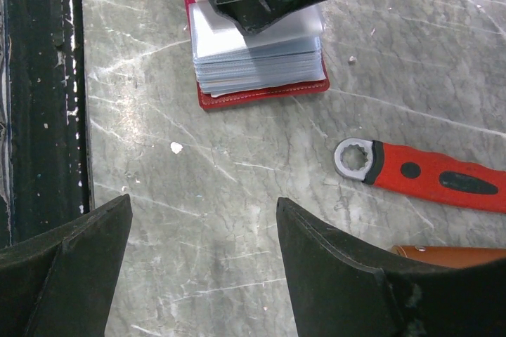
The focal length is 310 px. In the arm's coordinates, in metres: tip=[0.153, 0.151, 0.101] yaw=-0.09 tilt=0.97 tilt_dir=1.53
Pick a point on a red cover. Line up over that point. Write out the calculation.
Red cover: at (314, 87)
Where the gripper would land: (215, 202)
Error right in the picture ≈ 0.078 m
Error up in the picture ≈ 0.089 m
Picture right, in the arm's axes = (cos(yaw), sin(yaw)) = (cos(-0.09), sin(-0.09)) = (0.996, -0.090)
Picture up, in the arm's axes = (-sin(yaw), cos(yaw)) = (0.090, 0.996)
Move = error right · picture right + error up · picture up = 0.078 · (0.996, -0.090) + 0.089 · (0.090, 0.996) = (0.086, 0.082) m
Goal = tip + move = (0.153, 0.151) + (0.086, 0.082) = (0.239, 0.233) m
Length of the move = √(0.086² + 0.082²) = 0.119 m
Lined up before moving (within 0.02 m)? 0.119 ≥ 0.02, so no
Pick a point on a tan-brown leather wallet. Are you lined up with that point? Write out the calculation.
Tan-brown leather wallet: at (449, 256)
Where the gripper would land: (215, 202)
Error right in the picture ≈ 0.168 m
Error up in the picture ≈ -0.038 m
Picture right, in the arm's axes = (cos(yaw), sin(yaw)) = (cos(-0.09), sin(-0.09)) = (0.996, -0.090)
Picture up, in the arm's axes = (-sin(yaw), cos(yaw)) = (0.090, 0.996)
Move = error right · picture right + error up · picture up = 0.168 · (0.996, -0.090) + (-0.038) · (0.090, 0.996) = (0.164, -0.053) m
Goal = tip + move = (0.153, 0.151) + (0.164, -0.053) = (0.317, 0.098) m
Length of the move = √(0.164² + (-0.053)²) = 0.172 m
Lined up (within 0.02 m)? 0.172 ≥ 0.02, so no
